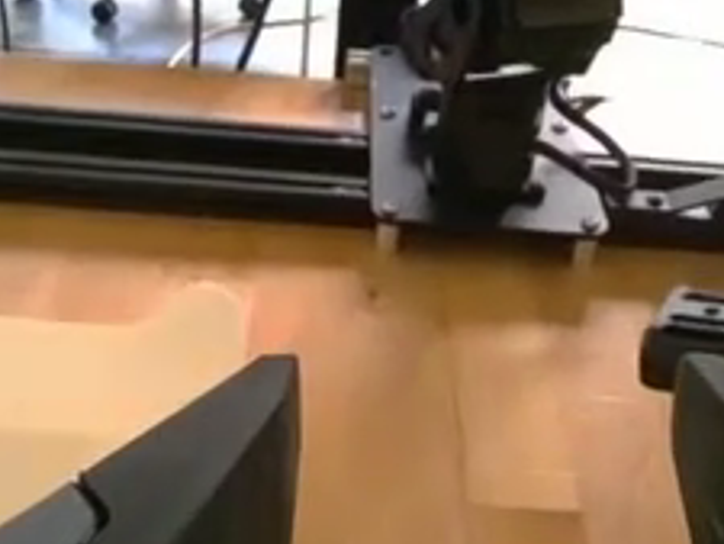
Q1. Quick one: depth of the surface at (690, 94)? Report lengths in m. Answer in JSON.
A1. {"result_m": 0.742}

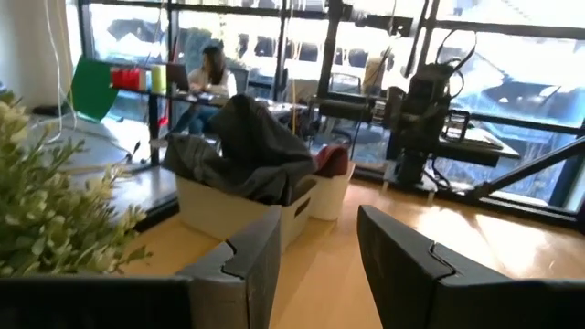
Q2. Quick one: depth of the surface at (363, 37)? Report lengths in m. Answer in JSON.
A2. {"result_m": 1.310}

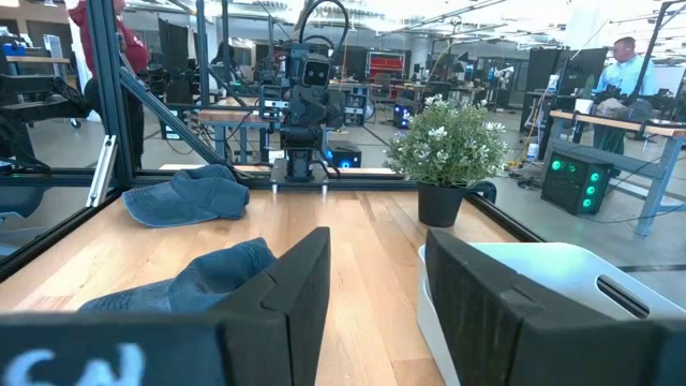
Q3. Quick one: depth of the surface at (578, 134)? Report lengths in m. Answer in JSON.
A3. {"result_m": 3.423}

